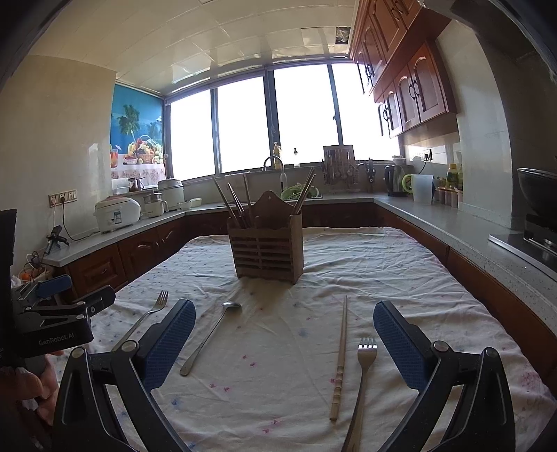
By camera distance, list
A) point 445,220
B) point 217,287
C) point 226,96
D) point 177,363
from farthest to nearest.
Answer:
1. point 226,96
2. point 445,220
3. point 217,287
4. point 177,363

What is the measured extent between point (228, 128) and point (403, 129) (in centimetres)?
177.9

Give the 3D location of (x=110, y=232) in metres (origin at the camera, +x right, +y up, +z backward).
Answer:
(-1.134, 0.039, -1.076)

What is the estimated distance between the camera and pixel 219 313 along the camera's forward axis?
34.3cm

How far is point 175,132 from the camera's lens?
2.188 meters

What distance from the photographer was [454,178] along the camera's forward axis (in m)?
0.944

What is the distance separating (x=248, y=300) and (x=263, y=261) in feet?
0.319

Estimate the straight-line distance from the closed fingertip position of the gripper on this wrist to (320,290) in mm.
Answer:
279

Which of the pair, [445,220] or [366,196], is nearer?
[445,220]

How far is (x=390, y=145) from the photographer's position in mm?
1836

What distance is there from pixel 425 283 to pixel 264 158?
206.6 centimetres

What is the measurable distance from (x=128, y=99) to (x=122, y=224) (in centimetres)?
147.8

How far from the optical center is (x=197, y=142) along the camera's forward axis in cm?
218.6

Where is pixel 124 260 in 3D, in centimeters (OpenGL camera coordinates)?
(-91.9, -12.5, -99.1)

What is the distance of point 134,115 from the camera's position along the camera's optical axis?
1.589 m

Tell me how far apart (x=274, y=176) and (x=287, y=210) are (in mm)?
1576

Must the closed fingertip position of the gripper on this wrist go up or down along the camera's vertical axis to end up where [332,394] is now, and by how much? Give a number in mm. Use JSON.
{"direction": "down", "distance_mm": 124}

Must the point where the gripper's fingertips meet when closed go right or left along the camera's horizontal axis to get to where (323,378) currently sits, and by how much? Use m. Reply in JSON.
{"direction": "right", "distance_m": 0.044}

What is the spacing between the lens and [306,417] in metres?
0.150

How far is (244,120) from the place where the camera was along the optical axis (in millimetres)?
2057

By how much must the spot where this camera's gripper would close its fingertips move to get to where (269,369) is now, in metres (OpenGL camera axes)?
(-0.017, -0.119, -0.092)

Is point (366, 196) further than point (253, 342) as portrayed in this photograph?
Yes

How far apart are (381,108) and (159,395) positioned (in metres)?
2.197

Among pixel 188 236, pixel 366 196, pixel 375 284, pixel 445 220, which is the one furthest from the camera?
pixel 188 236

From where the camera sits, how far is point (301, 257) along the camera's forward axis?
462 millimetres

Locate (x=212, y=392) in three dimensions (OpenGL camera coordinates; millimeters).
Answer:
(-78, -171, -183)

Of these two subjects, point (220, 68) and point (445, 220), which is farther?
point (220, 68)
